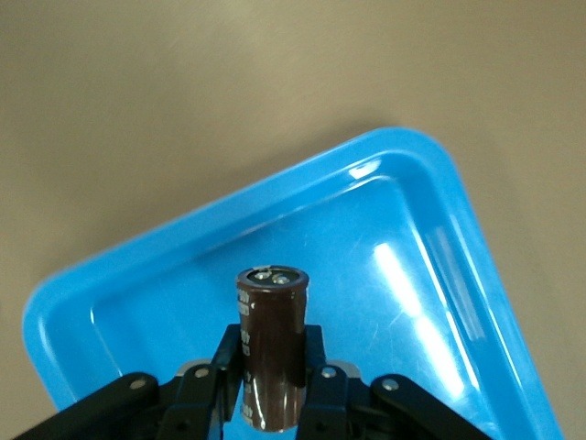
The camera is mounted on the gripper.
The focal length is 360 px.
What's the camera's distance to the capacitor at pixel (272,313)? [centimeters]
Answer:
Looks like 13.1 centimeters.
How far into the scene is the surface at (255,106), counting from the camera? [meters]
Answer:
The surface at (255,106) sits about 0.217 meters away.
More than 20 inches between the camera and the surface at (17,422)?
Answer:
no
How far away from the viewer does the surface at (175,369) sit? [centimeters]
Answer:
It's about 23.4 centimeters away.
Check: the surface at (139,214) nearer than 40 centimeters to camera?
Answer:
yes
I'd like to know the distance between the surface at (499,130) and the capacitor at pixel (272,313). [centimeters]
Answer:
Just about 18.1 centimeters.
